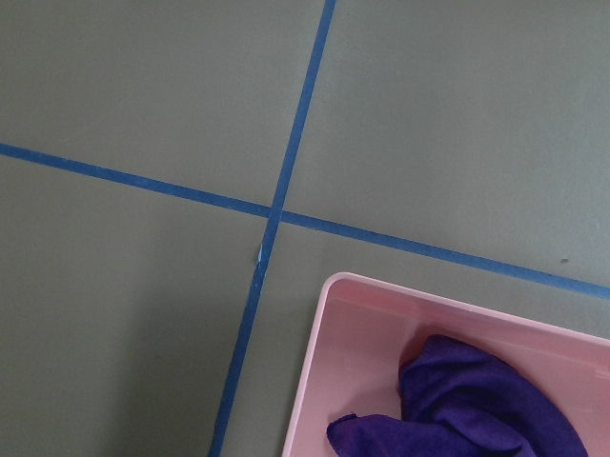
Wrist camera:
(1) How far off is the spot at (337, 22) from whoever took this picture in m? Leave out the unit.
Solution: 0.432
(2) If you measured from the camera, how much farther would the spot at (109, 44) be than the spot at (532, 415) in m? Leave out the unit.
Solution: 0.071
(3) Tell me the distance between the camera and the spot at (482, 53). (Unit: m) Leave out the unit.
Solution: 0.432
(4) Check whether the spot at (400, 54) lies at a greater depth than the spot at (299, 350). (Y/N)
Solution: Y
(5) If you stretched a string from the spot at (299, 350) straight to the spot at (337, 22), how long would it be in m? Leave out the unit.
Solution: 0.313
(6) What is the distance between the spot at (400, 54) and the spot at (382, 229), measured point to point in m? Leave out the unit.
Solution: 0.175
